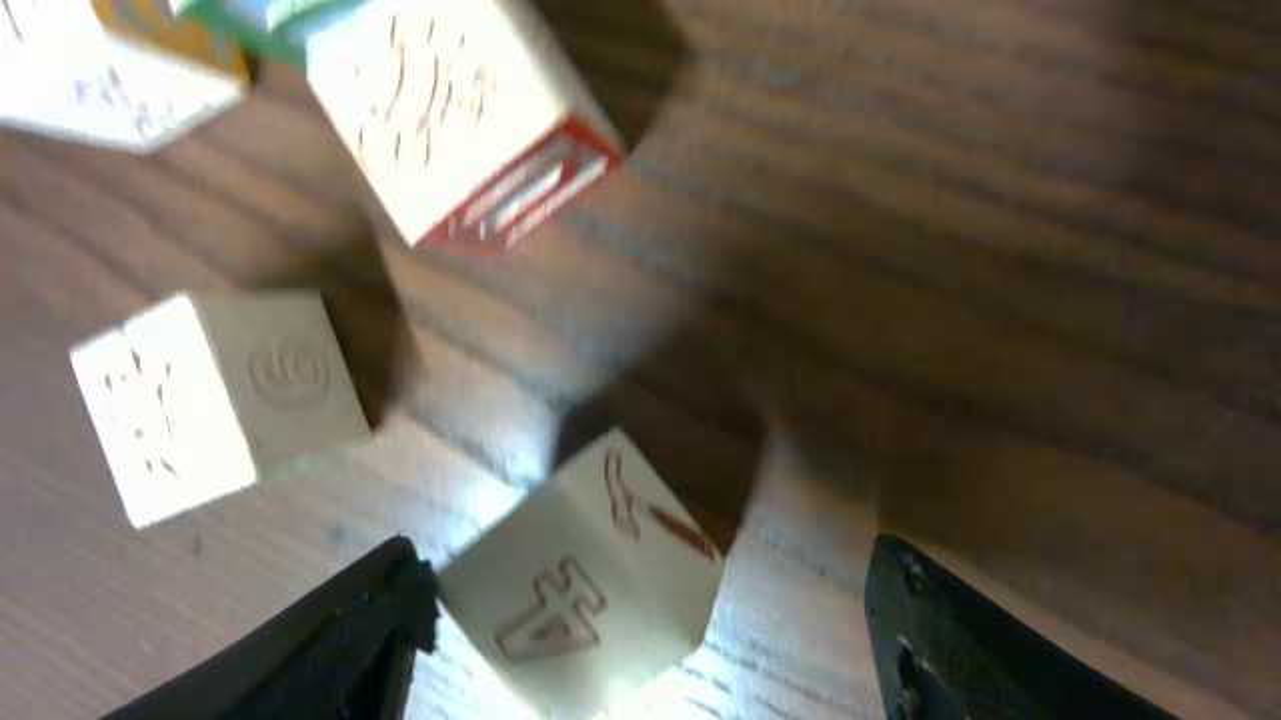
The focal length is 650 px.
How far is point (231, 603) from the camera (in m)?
0.15
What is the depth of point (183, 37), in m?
0.12
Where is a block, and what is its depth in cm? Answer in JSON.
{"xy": [215, 381], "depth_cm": 10.4}
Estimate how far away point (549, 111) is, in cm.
8.7
